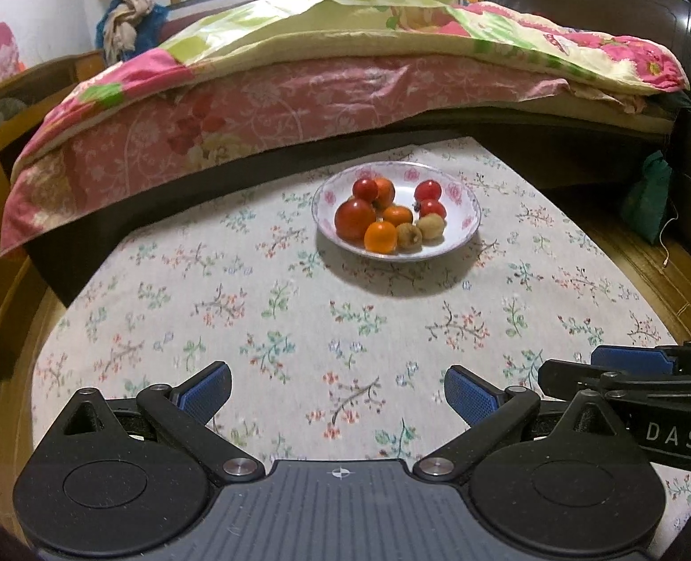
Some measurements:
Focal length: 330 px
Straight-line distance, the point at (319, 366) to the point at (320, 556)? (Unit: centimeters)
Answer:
about 21.8 cm
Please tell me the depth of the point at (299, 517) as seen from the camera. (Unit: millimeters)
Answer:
about 46 mm
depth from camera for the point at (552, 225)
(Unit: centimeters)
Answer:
about 35.4 cm
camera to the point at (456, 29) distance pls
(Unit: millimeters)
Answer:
about 556 mm
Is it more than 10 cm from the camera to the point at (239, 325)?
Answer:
yep
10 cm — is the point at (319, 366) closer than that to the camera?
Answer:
nope
